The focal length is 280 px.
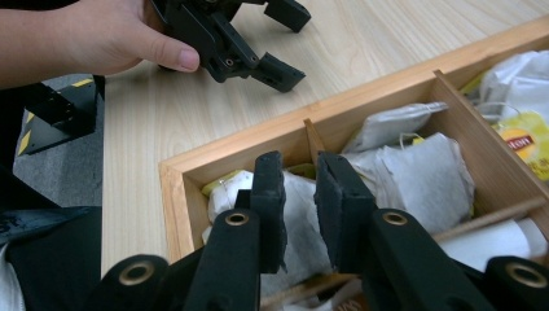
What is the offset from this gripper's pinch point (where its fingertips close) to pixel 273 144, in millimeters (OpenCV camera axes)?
(-9, -14, 33)

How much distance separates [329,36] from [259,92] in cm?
9.1

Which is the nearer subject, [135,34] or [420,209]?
[420,209]

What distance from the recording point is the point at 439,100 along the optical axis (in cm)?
14.2

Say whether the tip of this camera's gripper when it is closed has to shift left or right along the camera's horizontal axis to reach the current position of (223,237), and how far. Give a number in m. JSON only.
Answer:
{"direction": "left", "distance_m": 0.020}

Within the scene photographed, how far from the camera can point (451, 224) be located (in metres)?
0.120

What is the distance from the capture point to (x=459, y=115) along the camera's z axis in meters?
0.134

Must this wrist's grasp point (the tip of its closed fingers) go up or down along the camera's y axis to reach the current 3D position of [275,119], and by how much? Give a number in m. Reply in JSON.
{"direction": "up", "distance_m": 0.027}

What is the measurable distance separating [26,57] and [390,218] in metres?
0.277

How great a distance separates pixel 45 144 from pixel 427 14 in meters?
1.460

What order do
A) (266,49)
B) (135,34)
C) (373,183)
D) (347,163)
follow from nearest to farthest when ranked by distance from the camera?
(347,163) < (373,183) < (135,34) < (266,49)

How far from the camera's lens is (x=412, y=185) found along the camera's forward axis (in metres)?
0.113

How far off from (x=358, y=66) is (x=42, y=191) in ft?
4.362

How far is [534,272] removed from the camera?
0.181 feet

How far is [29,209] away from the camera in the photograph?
1.070ft

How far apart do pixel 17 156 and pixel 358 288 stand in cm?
157.9

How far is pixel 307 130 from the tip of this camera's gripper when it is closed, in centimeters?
3.6

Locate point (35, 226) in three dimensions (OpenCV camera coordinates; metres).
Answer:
(-0.262, 0.077, 0.308)

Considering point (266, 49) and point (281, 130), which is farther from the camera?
point (266, 49)

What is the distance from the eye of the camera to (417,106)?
0.137 m

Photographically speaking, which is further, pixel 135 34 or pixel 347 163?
pixel 135 34

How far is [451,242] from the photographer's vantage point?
11.0 centimetres

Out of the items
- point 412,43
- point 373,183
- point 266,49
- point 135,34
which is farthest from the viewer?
point 266,49

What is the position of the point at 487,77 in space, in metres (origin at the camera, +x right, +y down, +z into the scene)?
(0.106, -0.039, 0.138)

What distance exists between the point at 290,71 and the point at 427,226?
15.6cm

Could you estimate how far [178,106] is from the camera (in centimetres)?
26.6

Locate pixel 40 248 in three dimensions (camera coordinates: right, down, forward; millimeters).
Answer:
(-239, 95, 287)
